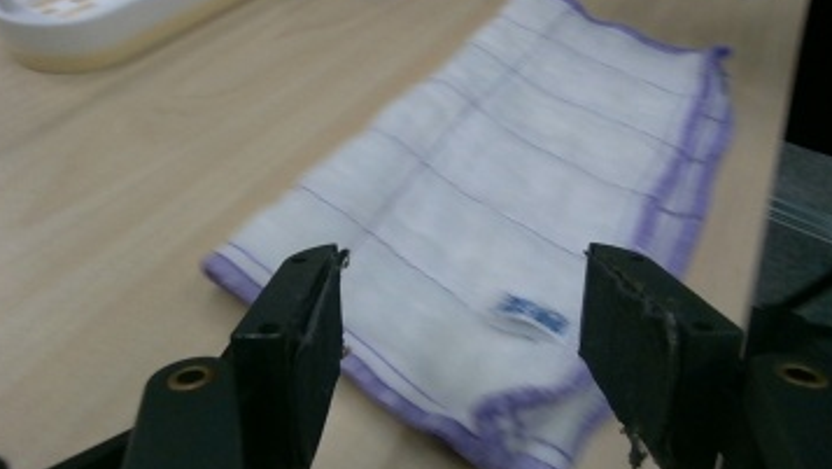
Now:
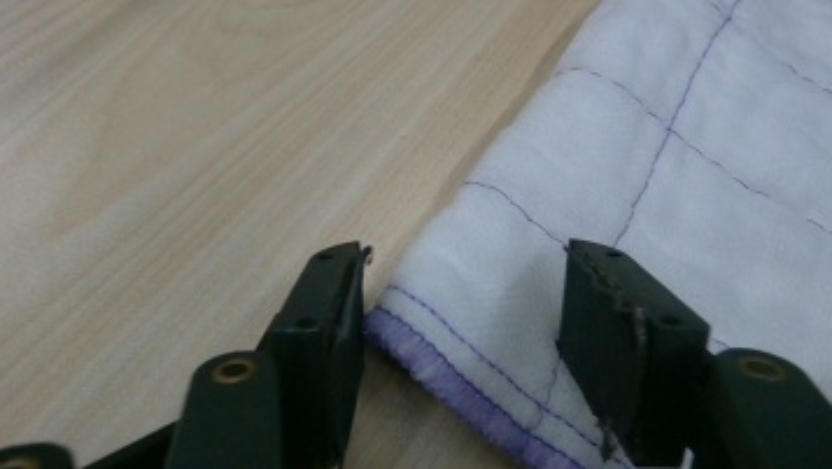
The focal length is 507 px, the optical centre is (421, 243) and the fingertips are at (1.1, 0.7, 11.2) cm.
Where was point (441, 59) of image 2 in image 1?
[298, 130]
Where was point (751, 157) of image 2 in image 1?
[475, 181]
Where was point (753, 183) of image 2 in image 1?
[473, 194]
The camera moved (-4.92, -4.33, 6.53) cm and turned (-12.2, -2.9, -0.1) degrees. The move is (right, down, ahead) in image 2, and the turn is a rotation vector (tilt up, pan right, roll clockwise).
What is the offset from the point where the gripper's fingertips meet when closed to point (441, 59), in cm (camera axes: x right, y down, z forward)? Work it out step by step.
Same point in image 1: (298, 130)
Lens distortion: small
Corrected for the turn = (298, 130) rotated by (12.2, 2.9, 0.1) degrees = (317, 11)
Parallax in x = 317 - 441 = -124 px
Pixels from centre = 317 - 421 = -104 px
Depth = (focal length · move right - pixels from centre · move ahead) / parallax = (507 · (-4.92) - (-104) · 6.53) / (-124) = (-2494.44 - (-679.12)) / (-124) = -1815.32 / (-124) = 14.6 cm
Right of the camera = (x - centre x) · depth / focal length = (441 - 421) · 14.6 / 507 = 0.6 cm
Down from the camera = (y - centre y) · depth / focal length = (59 - 243) · 14.6 / 507 = -5.3 cm
Offset = (right, down, depth) - fingertips = (0.6, -5.3, 14.6) - (1.1, 0.7, 11.2) = (-0.5, -6.0, 3.4) cm
Would closing now pinch that exact spot? no
